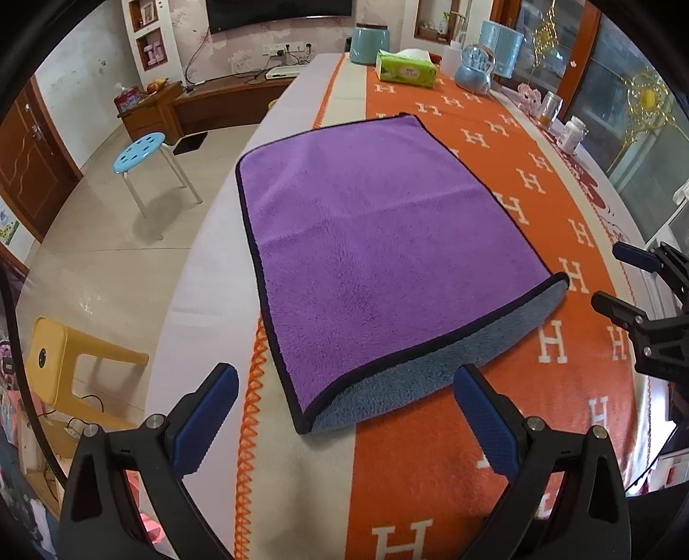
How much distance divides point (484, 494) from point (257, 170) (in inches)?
15.59

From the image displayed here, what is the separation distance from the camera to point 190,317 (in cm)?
20.2

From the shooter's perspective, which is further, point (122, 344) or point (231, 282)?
point (122, 344)

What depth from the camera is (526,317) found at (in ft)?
0.622

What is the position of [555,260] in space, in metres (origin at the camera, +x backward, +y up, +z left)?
(-0.244, 0.038, -0.258)

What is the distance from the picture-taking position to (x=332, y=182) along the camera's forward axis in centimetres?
26.9

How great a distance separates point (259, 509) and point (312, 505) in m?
0.040

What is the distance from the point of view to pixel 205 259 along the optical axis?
229mm

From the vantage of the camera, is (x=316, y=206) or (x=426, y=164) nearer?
(x=316, y=206)

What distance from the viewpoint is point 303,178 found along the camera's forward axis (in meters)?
0.269

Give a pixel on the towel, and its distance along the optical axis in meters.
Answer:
[379,241], 0.235 meters

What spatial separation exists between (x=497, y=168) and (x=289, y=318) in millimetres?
363

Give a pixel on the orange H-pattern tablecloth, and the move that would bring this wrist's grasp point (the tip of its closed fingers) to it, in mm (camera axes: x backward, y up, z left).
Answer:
(560, 259), offset (-115, 76, -271)

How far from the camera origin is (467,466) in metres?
0.152

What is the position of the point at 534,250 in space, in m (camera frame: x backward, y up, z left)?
(-0.244, 0.048, -0.220)

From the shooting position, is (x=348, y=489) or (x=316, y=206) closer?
(x=348, y=489)

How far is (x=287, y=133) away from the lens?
33.3cm

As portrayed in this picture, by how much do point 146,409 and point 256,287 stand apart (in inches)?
5.93

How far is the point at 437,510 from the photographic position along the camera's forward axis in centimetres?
13.6
